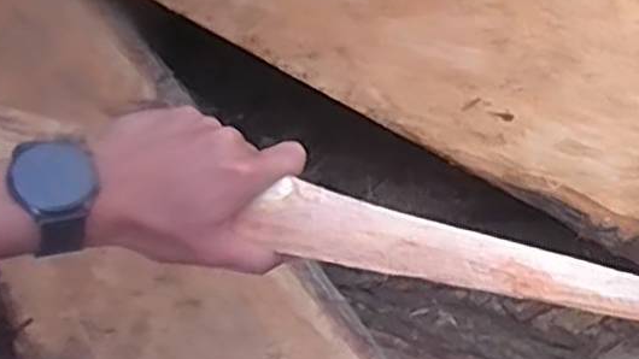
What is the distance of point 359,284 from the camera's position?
3.414 ft

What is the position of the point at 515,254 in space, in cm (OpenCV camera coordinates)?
(10.8, 4.2, 45.0)

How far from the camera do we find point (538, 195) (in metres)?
0.772

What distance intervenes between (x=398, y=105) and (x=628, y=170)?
237 mm

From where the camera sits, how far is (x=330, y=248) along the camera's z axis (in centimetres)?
49.0

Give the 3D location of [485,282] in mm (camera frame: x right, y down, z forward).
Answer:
(92, 57, 455)

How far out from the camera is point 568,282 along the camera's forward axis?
437 mm

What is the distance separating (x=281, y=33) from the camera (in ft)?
2.937

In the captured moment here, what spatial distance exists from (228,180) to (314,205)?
0.052m

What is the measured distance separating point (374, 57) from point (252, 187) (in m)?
0.383

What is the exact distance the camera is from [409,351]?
962 millimetres

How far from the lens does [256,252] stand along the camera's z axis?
501 mm

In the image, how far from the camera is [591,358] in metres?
0.964

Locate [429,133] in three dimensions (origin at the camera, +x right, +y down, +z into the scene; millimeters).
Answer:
(110, -46, 823)

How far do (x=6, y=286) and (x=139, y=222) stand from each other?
49.7 centimetres

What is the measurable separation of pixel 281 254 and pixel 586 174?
0.362 metres

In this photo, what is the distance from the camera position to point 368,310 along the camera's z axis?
40.96 inches

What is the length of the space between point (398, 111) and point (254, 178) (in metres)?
0.369
